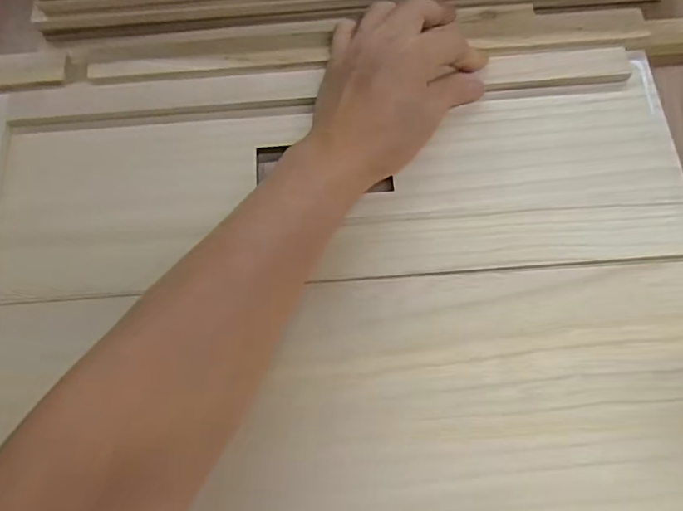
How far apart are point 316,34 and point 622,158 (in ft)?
0.73

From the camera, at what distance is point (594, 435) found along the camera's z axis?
0.963 ft

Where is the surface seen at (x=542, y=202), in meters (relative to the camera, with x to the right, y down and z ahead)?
(0.128, -0.034, 0.347)

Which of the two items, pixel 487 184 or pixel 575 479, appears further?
pixel 487 184

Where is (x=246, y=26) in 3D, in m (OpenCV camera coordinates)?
(-0.068, -0.164, 0.389)

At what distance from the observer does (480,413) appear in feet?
1.00

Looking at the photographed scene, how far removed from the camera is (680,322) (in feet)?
1.03

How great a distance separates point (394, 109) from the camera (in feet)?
1.01

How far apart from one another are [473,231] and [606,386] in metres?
0.12

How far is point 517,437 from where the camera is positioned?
29.8 cm

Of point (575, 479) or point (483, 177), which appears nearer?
point (575, 479)

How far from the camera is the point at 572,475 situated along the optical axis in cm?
28.8

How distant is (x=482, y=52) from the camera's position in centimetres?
36.9

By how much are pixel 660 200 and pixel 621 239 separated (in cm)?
3.7

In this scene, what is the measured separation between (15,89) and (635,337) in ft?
1.39

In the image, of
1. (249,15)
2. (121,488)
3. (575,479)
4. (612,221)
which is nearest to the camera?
(121,488)

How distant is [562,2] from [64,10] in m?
0.35

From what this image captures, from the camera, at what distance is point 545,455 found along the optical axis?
29.3 centimetres

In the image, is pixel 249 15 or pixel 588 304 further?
pixel 249 15

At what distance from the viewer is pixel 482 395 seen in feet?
1.01

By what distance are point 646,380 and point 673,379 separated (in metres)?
0.01

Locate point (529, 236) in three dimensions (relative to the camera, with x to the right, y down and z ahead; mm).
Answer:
(118, -12, 340)

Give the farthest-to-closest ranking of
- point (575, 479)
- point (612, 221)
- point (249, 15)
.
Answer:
1. point (249, 15)
2. point (612, 221)
3. point (575, 479)
